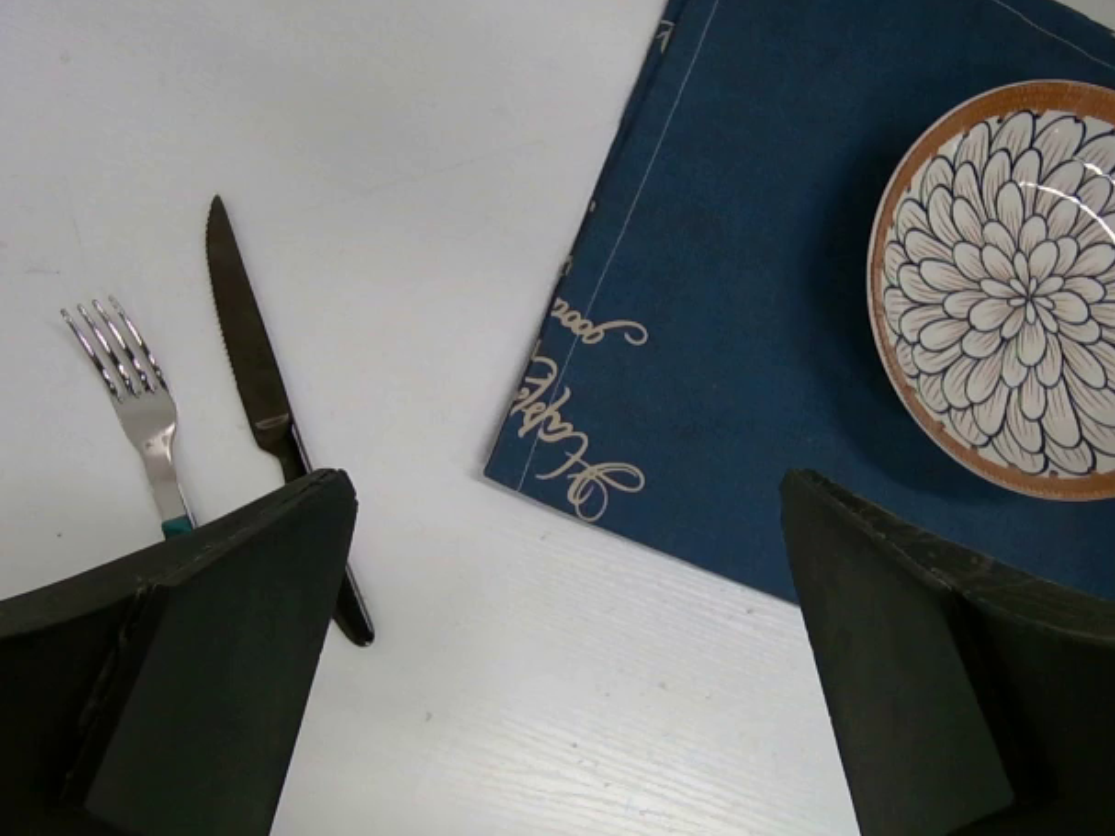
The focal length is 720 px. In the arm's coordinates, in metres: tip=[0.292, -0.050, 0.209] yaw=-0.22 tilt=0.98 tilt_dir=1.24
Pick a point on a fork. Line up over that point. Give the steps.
Fork: pixel (140, 395)
Where the gripper would land: (515, 474)
Offset right in the picture ≈ -0.167 m
Offset up in the picture ≈ 0.036 m
Picture right, in the arm's axes = (cos(yaw), sin(yaw)) = (cos(-0.22), sin(-0.22)) = (0.976, -0.218)
Picture up, in the arm's axes = (-sin(yaw), cos(yaw)) = (0.218, 0.976)
Move = offset right · picture right + offset up · picture up = -0.167 · (0.976, -0.218) + 0.036 · (0.218, 0.976) = (-0.155, 0.072) m
Target = tip + move = (0.292, -0.050) + (-0.155, 0.072) = (0.137, 0.022) m
Distance to move = √((-0.155)² + 0.072²) = 0.171 m
Already lined up (within 0.02 m)? 0.171 ≥ 0.02, so no
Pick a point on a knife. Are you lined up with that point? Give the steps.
Knife: pixel (243, 329)
Where the gripper would land: (515, 474)
Offset right in the picture ≈ -0.122 m
Offset up in the picture ≈ 0.066 m
Picture right, in the arm's axes = (cos(yaw), sin(yaw)) = (cos(-0.22), sin(-0.22)) = (0.976, -0.218)
Picture up, in the arm's axes = (-sin(yaw), cos(yaw)) = (0.218, 0.976)
Move = offset right · picture right + offset up · picture up = -0.122 · (0.976, -0.218) + 0.066 · (0.218, 0.976) = (-0.105, 0.091) m
Target = tip + move = (0.292, -0.050) + (-0.105, 0.091) = (0.187, 0.041) m
Distance to move = √((-0.105)² + 0.091²) = 0.139 m
Lined up (within 0.02 m)? 0.139 ≥ 0.02, so no
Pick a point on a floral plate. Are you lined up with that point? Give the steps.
Floral plate: pixel (1022, 247)
Where the gripper would land: (515, 474)
Offset right in the picture ≈ 0.261 m
Offset up in the picture ≈ 0.115 m
Picture right, in the arm's axes = (cos(yaw), sin(yaw)) = (cos(-0.22), sin(-0.22)) = (0.976, -0.218)
Picture up, in the arm's axes = (-sin(yaw), cos(yaw)) = (0.218, 0.976)
Move = offset right · picture right + offset up · picture up = 0.261 · (0.976, -0.218) + 0.115 · (0.218, 0.976) = (0.280, 0.055) m
Target = tip + move = (0.292, -0.050) + (0.280, 0.055) = (0.572, 0.005) m
Distance to move = √(0.280² + 0.055²) = 0.285 m
Lined up (within 0.02 m)? 0.285 ≥ 0.02, so no
